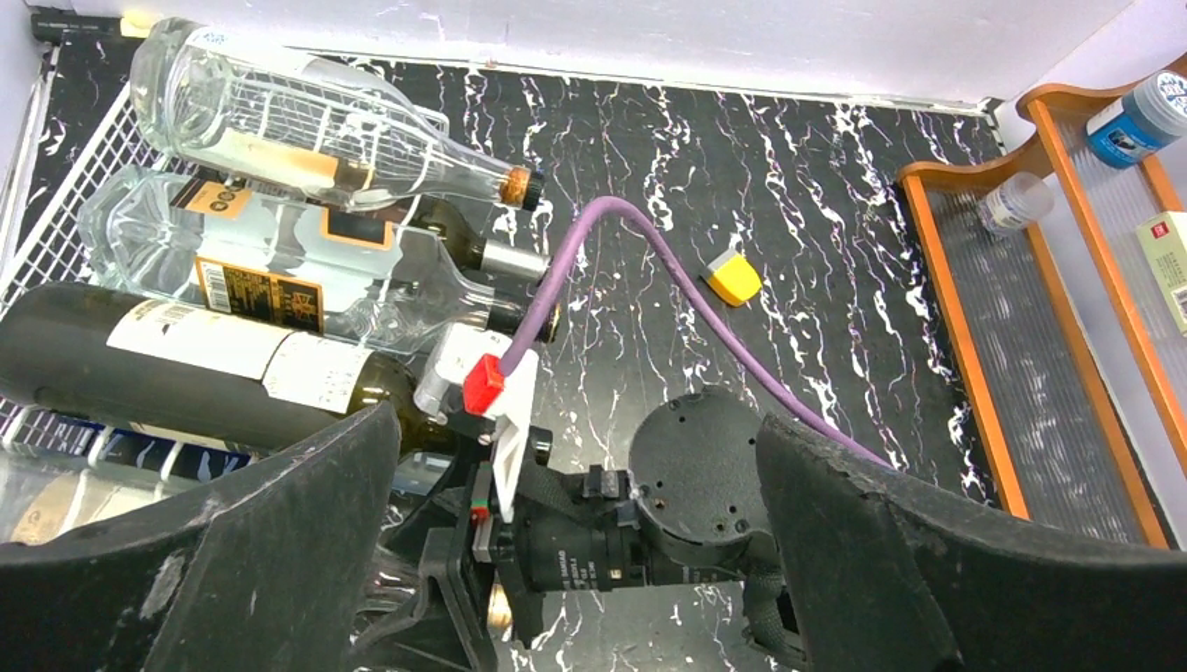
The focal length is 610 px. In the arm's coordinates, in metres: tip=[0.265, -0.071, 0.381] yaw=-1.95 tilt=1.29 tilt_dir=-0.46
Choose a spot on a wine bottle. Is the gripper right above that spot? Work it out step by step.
Wine bottle: pixel (116, 357)
Spot straight below the gripper: (456, 542)
Gap right in the picture ≈ -0.192 m
Gap up in the picture ≈ 0.072 m
Picture right, in the arm's axes = (cos(yaw), sin(yaw)) = (cos(-1.95), sin(-1.95)) = (-0.370, -0.929)
Picture up, in the arm's axes = (-sin(yaw), cos(yaw)) = (0.929, -0.370)
Move = gap right × picture right + gap up × picture up = -0.192 × (-0.370, -0.929) + 0.072 × (0.929, -0.370) = (0.138, 0.152) m
New position = tip + move = (0.265, -0.071) + (0.138, 0.152) = (0.403, 0.081) m
Distance to move = √(0.138² + 0.152²) = 0.205 m
Lined up (within 0.02 m)? 0.205 ≥ 0.02, so no
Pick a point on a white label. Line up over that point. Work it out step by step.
White label: pixel (175, 332)
Spot straight below the gripper: (456, 542)
Gap right in the picture ≈ -0.168 m
Gap up in the picture ≈ 0.089 m
Picture right, in the arm's axes = (cos(yaw), sin(yaw)) = (cos(-1.95), sin(-1.95)) = (-0.370, -0.929)
Picture up, in the arm's axes = (-sin(yaw), cos(yaw)) = (0.929, -0.370)
Move = gap right × picture right + gap up × picture up = -0.168 × (-0.370, -0.929) + 0.089 × (0.929, -0.370) = (0.145, 0.123) m
New position = tip + move = (0.265, -0.071) + (0.145, 0.123) = (0.410, 0.052) m
Distance to move = √(0.145² + 0.123²) = 0.190 m
Lined up before moving (within 0.02 m)? 0.190 ≥ 0.02, so no
